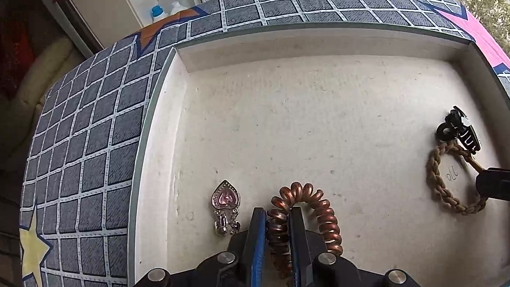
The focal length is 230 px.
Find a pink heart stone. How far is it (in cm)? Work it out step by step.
Position in the image: (226, 211)
Opposite edges: (225, 180), (225, 235)
Apparent span = 235 − 180 = 55 px
Physical span ≈ 3.5 cm
Distance = focal length × physical span ÷ apparent span = 230 × 3.5 ÷ 55 = 14.6 cm
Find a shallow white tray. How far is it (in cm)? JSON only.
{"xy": [312, 96], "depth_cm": 16.4}
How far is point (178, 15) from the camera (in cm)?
23.7
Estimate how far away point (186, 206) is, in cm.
14.0
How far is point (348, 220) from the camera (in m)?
0.13
